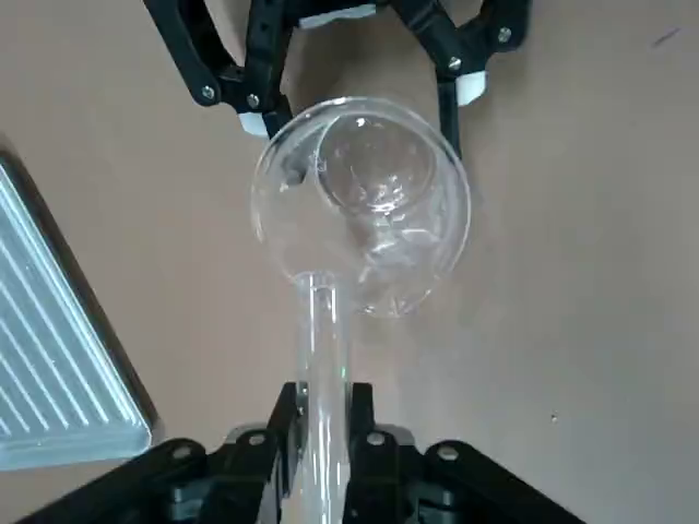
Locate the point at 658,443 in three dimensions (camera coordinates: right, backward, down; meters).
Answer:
(0.212, -0.291, 0.122)

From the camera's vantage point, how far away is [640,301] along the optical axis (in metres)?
0.251

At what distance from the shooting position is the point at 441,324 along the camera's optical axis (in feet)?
0.896

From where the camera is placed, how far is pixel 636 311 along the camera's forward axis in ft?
0.832

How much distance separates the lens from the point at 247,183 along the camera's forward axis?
251 millimetres

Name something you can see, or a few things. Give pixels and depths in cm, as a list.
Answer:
- test tube (324, 404): 15.4 cm

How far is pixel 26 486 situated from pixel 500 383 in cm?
43.9

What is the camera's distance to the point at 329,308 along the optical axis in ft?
0.525

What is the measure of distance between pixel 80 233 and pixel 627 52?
1.083 feet

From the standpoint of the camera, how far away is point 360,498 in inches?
3.12

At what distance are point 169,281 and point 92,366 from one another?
0.343ft

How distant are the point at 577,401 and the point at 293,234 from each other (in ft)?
0.748

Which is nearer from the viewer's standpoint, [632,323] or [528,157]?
[528,157]

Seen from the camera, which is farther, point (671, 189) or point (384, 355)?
point (384, 355)

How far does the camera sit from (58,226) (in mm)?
277

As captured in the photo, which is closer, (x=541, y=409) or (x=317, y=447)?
(x=317, y=447)

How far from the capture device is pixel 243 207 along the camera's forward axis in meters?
0.257

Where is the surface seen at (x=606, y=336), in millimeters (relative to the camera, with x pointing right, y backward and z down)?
(159, -263, 43)
